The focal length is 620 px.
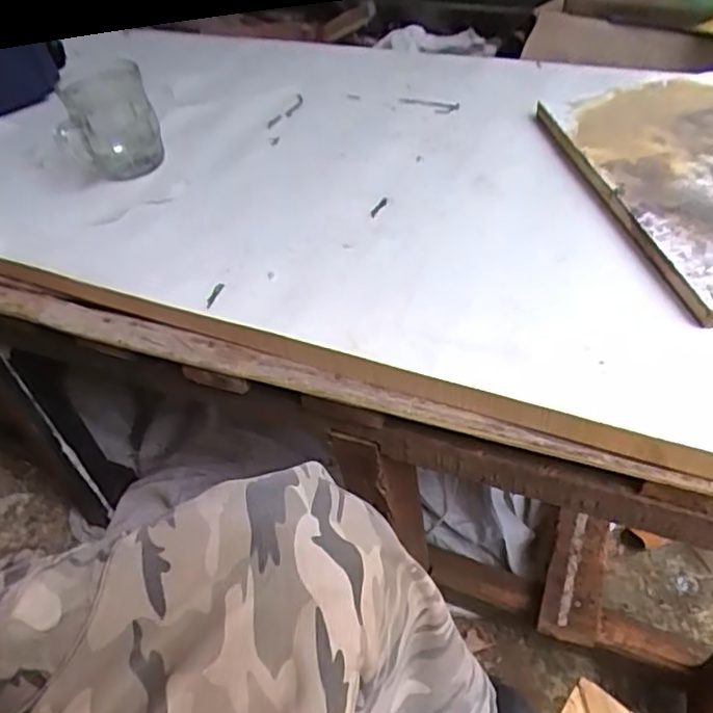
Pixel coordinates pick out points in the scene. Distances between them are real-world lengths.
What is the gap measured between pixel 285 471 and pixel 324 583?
0.212ft

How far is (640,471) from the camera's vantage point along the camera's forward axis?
0.360 meters

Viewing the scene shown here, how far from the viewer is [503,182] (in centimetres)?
53.8

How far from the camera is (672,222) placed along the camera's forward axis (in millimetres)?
448

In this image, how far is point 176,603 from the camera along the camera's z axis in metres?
0.264

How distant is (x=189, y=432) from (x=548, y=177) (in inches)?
23.89

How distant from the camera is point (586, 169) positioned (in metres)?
0.520

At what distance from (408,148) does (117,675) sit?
0.503m

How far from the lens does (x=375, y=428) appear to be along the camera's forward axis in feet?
1.421

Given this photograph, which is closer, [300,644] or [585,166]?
[300,644]

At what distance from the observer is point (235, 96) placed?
2.686 ft

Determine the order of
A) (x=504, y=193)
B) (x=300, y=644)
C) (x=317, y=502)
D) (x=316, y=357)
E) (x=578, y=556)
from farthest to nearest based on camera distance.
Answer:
(x=578, y=556) → (x=504, y=193) → (x=316, y=357) → (x=317, y=502) → (x=300, y=644)

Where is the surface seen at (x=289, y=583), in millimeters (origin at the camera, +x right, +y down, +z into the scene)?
(-28, 95, 260)

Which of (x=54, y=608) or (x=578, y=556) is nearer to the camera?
(x=54, y=608)

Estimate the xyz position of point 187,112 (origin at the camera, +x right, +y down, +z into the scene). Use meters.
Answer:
(-0.191, -0.275, 0.705)

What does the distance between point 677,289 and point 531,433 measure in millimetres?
146

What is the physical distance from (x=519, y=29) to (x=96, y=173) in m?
0.761

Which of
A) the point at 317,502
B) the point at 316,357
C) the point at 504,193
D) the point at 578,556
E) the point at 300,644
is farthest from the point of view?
the point at 578,556

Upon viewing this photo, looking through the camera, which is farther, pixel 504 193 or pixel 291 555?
pixel 504 193

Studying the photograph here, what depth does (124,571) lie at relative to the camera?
284 millimetres

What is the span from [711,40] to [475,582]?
0.752 metres

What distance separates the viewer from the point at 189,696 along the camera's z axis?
0.851 feet

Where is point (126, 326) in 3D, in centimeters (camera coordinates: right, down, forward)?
(-18.1, -2.3, 49.0)
